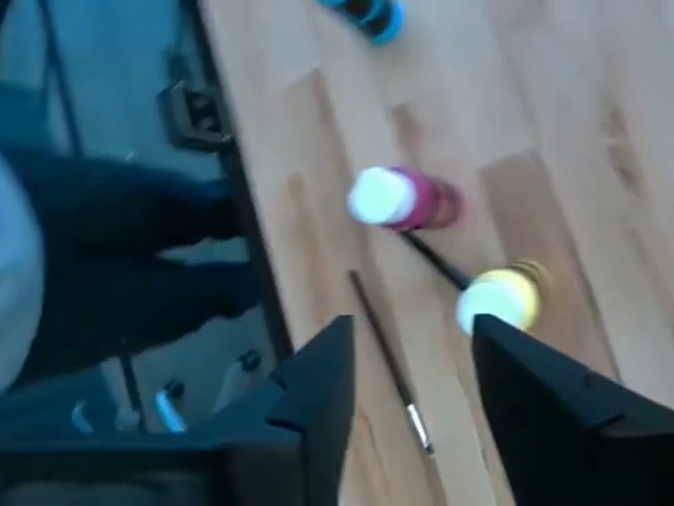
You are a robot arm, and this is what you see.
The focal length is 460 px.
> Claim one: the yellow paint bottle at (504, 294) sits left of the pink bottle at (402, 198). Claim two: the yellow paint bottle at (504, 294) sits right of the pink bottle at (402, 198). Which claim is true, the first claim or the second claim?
the second claim
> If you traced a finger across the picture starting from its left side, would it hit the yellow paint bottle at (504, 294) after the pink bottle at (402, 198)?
yes
